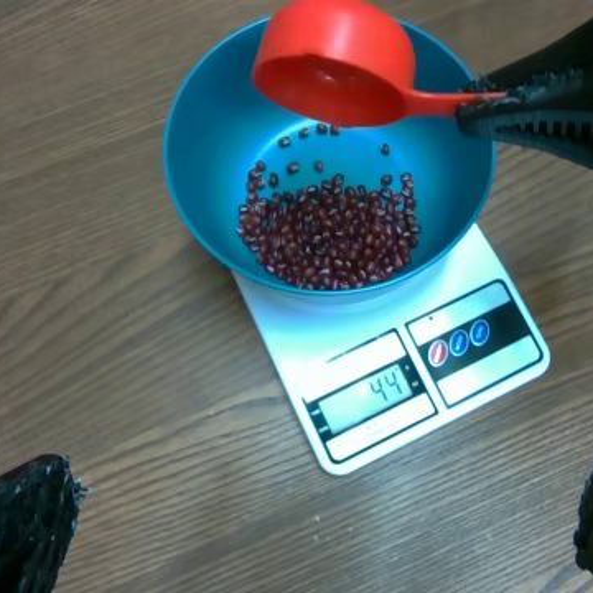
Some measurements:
* **jaw tip to the scoop at (336, 55) distance:** 0.148 m.
* **jaw tip to the blue bowl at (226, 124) distance:** 0.266 m.
* **jaw tip to the white scale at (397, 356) distance:** 0.226 m.
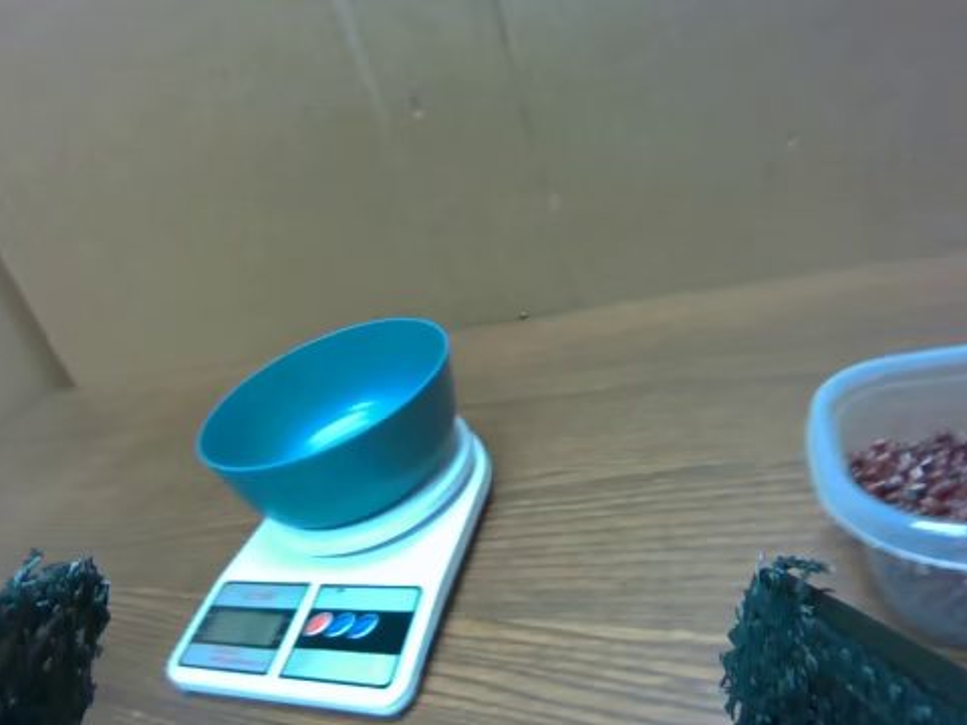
* **jaw tip to the blue bowl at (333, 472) distance:** 0.258 m.
* **jaw tip to the white scale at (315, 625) distance:** 0.283 m.
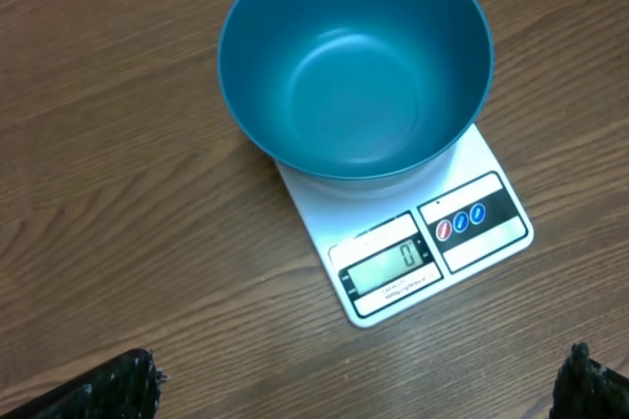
* **jaw tip to the blue bowl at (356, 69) distance:** 0.274 m.
* **jaw tip to the white scale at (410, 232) distance:** 0.220 m.
